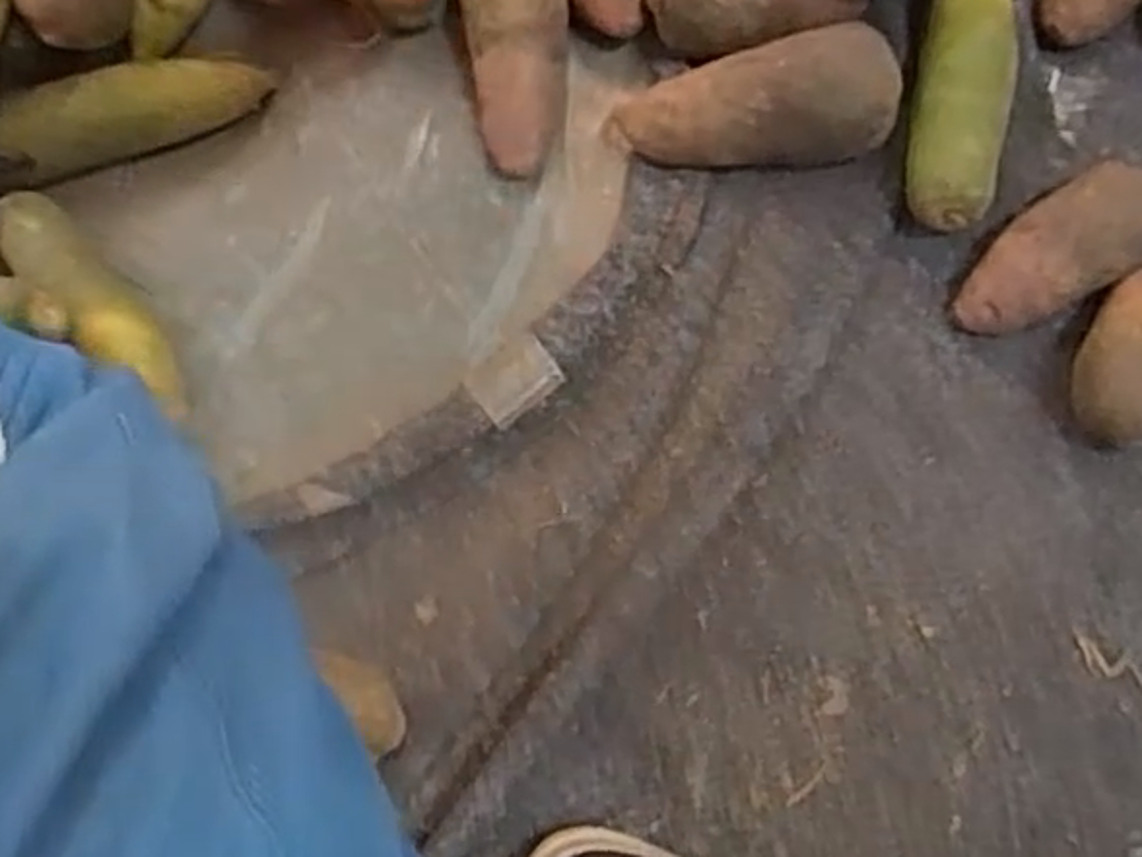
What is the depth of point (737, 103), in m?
0.66
